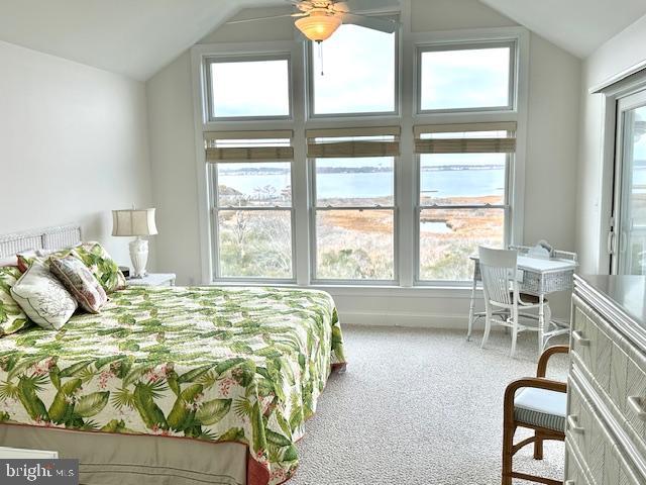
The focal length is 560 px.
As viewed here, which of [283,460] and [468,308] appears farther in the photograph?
[468,308]

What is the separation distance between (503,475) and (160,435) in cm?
158

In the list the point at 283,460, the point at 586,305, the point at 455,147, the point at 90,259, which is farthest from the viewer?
the point at 455,147

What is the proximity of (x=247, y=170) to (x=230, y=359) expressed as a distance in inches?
133

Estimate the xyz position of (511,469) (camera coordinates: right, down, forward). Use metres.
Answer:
(0.86, 1.04, 2.57)

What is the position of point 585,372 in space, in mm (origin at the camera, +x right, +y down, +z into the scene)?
(893, 440, 1908)

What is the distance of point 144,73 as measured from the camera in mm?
5477

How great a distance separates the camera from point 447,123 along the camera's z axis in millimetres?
5207

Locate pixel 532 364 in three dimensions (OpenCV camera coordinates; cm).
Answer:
(163, 95, 437)

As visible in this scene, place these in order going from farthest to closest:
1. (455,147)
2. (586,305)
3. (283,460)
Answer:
(455,147) > (283,460) > (586,305)

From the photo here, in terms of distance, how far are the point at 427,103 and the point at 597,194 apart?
1725 millimetres

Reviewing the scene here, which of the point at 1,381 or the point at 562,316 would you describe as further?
the point at 562,316

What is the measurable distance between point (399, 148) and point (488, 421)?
2.77 meters

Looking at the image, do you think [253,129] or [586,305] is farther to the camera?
[253,129]

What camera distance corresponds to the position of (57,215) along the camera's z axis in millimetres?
4312

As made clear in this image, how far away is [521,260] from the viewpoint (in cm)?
471

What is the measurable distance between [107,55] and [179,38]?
76cm

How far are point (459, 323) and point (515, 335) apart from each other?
0.91 metres

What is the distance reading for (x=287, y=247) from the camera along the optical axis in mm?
5754

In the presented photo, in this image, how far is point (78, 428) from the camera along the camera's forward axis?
2.61 meters

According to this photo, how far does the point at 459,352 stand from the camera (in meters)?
4.68

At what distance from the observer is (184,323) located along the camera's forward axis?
10.9ft

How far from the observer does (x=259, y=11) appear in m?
5.39
